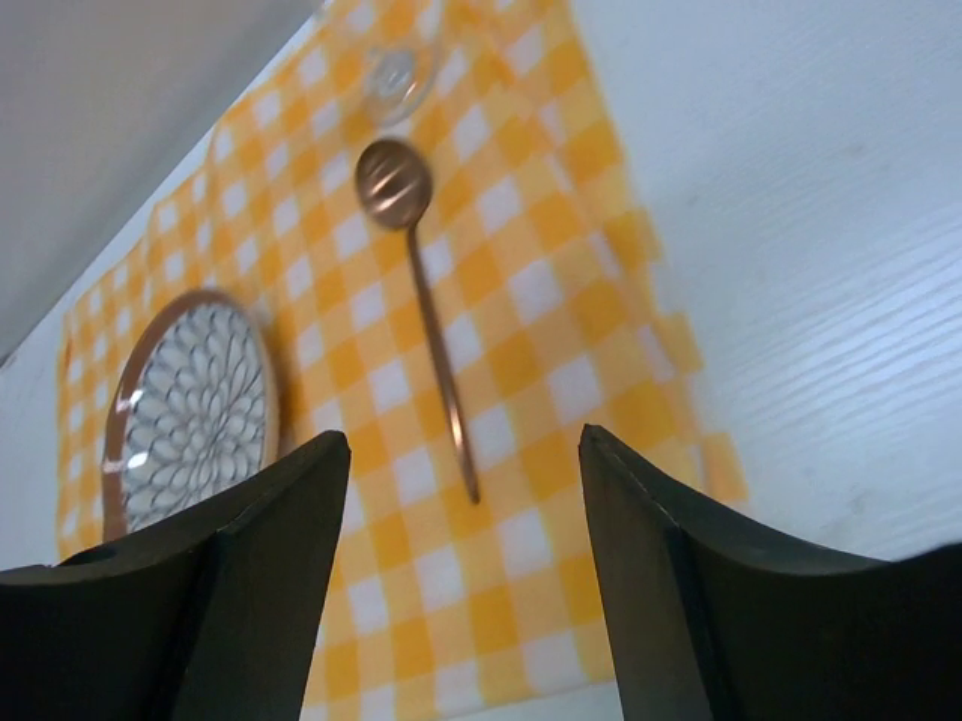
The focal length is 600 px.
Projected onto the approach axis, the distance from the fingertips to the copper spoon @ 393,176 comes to 0.22 m.
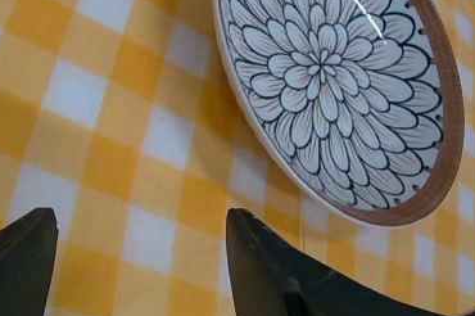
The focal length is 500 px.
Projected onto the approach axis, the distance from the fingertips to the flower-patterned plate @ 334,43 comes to 0.18 m.
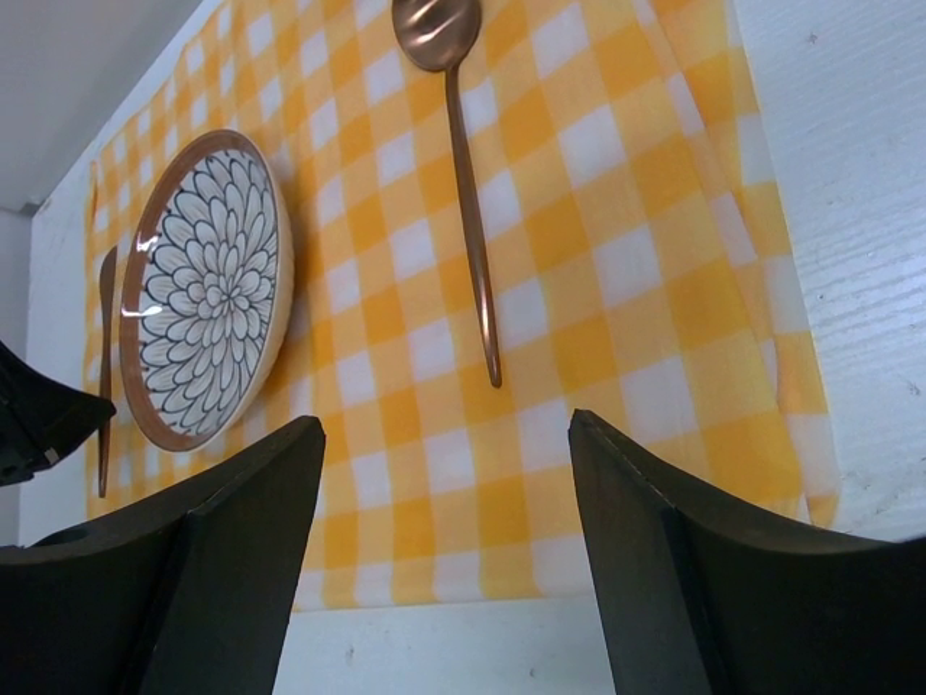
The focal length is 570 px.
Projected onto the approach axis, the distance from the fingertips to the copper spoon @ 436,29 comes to 0.22 m.
